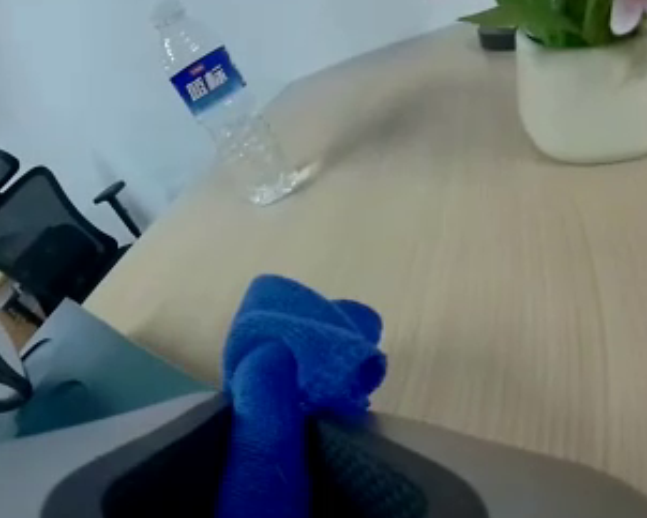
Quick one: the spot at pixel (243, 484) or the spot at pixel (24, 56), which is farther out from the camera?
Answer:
spot at pixel (24, 56)
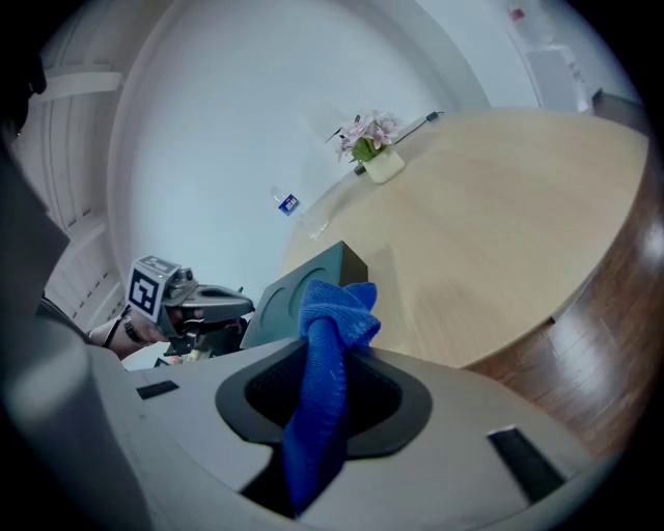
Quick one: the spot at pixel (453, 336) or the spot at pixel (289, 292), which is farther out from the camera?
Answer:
spot at pixel (289, 292)
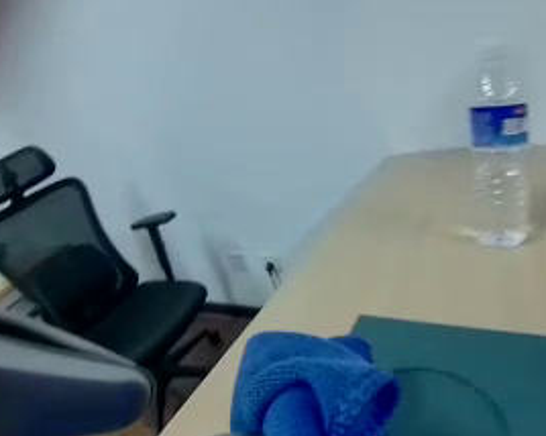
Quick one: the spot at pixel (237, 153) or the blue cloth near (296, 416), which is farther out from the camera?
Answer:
spot at pixel (237, 153)
